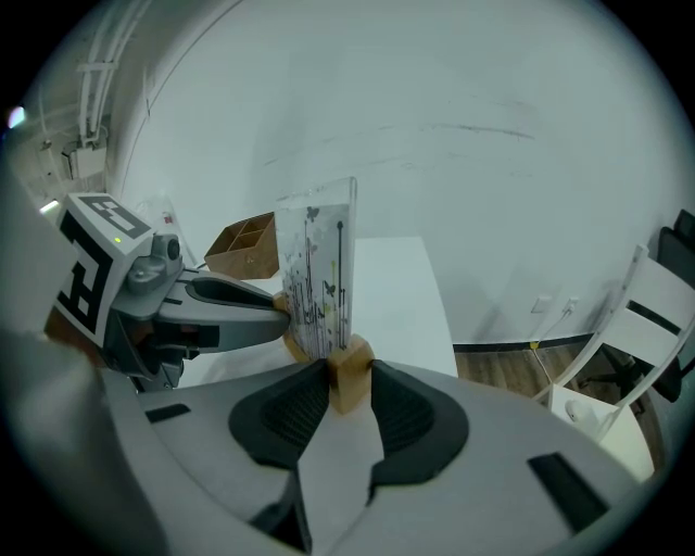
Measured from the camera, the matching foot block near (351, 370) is 10.3cm away.
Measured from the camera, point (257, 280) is 32.4cm away.
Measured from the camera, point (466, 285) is 60.7cm away.
